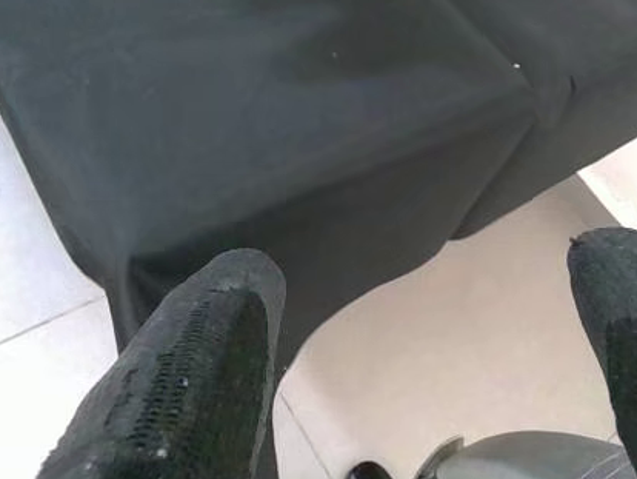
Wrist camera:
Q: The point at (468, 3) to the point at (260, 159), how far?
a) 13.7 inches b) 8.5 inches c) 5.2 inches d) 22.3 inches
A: c)
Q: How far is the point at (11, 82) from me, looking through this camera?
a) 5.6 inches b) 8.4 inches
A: b)
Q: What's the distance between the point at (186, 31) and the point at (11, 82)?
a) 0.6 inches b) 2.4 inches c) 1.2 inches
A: b)
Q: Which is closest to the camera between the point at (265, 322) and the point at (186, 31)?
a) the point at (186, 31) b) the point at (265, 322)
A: b)
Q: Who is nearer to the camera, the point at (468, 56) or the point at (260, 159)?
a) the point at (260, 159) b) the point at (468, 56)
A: a)
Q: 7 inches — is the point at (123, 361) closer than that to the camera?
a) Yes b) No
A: a)
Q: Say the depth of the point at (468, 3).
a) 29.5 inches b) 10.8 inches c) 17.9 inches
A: b)
